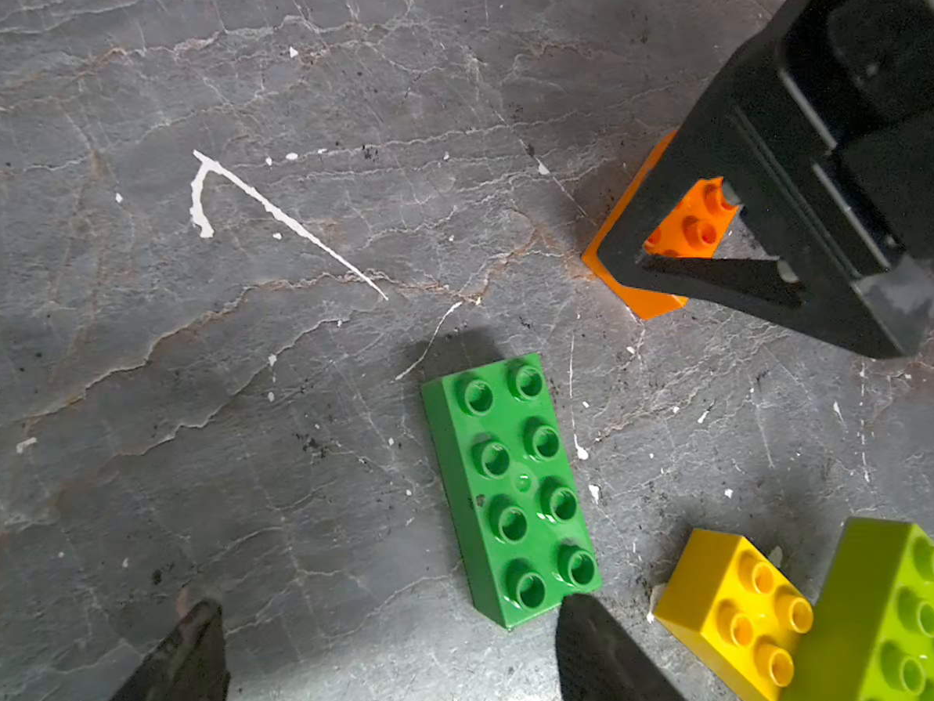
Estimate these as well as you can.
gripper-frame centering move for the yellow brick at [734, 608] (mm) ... 98 right; 46 down
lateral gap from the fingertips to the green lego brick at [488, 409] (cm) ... 2.5 right
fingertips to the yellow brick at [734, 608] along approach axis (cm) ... 4.1
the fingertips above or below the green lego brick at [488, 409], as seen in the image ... below
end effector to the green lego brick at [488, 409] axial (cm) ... 5.7
